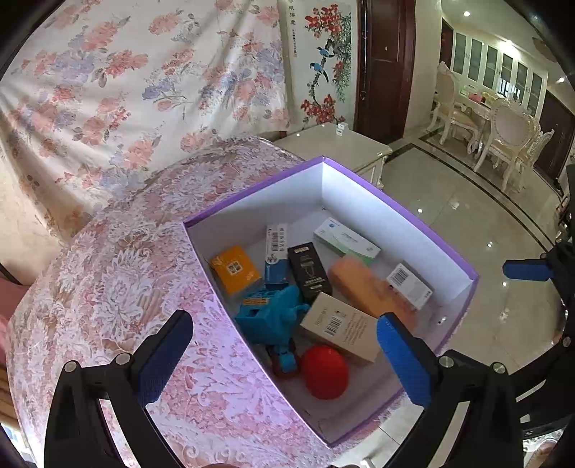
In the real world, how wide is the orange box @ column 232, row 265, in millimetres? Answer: About 51 millimetres.
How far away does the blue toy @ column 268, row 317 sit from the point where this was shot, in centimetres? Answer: Roughly 22.1 centimetres.
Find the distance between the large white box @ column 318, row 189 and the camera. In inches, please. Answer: It's 14.8 inches away.
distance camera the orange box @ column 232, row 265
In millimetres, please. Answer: I'd say 317 millimetres.
